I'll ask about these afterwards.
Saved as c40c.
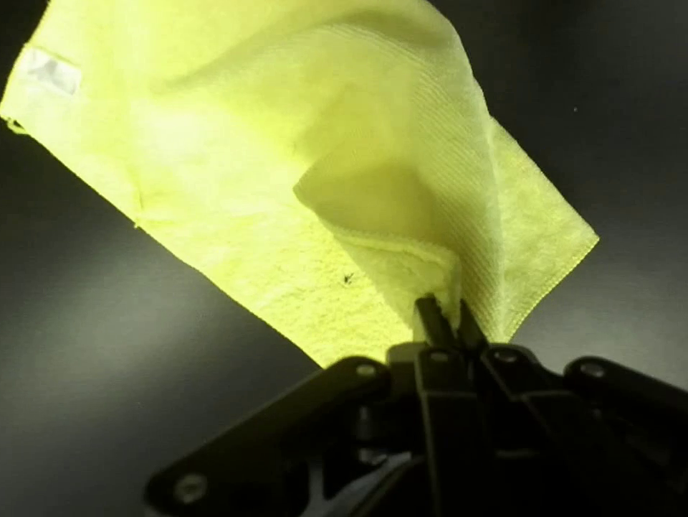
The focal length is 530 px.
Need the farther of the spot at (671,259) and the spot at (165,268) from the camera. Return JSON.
{"result": "spot at (165,268)"}

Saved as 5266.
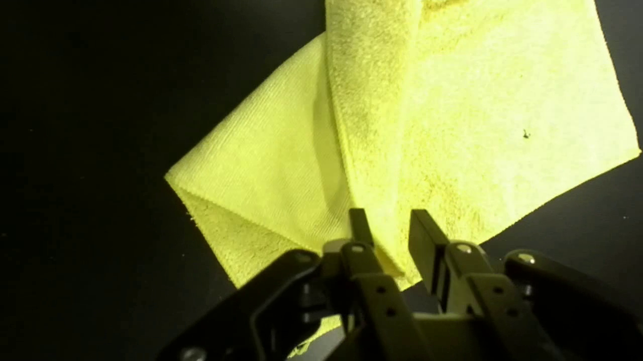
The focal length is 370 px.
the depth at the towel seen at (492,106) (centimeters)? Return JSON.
{"result_cm": 25}

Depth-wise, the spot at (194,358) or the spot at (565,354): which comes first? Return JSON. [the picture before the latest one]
{"result": "spot at (565,354)"}

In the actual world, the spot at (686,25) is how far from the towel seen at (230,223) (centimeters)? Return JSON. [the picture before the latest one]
{"result_cm": 26}

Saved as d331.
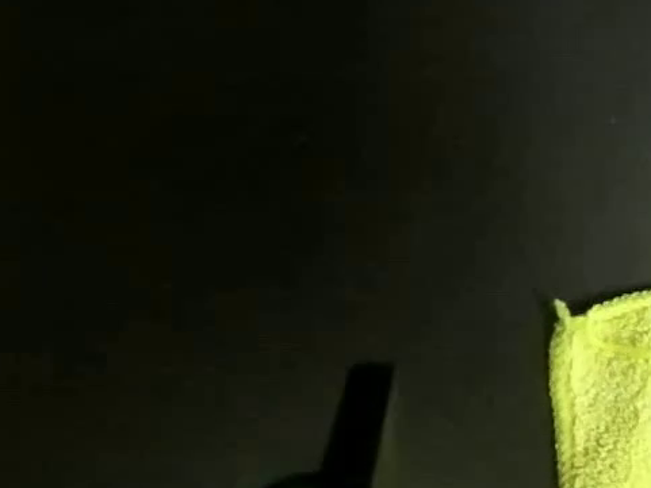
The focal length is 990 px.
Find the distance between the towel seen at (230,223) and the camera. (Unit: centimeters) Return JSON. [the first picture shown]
{"result_cm": 32}

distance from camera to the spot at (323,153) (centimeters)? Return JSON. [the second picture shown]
{"result_cm": 23}

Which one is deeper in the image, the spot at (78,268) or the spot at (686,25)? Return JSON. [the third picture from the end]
{"result": "spot at (78,268)"}

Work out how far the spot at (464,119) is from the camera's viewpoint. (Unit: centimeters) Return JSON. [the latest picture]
{"result_cm": 27}

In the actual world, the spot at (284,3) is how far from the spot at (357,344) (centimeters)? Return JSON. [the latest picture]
{"result_cm": 9}

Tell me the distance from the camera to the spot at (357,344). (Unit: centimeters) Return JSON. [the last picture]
{"result_cm": 28}

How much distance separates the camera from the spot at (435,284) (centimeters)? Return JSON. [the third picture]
{"result_cm": 28}

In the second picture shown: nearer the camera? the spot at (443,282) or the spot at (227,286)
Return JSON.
{"result": "spot at (443,282)"}

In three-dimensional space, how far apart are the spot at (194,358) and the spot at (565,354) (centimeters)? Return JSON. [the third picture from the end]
{"result_cm": 25}

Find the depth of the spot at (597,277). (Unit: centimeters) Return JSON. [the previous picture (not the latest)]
{"result_cm": 31}

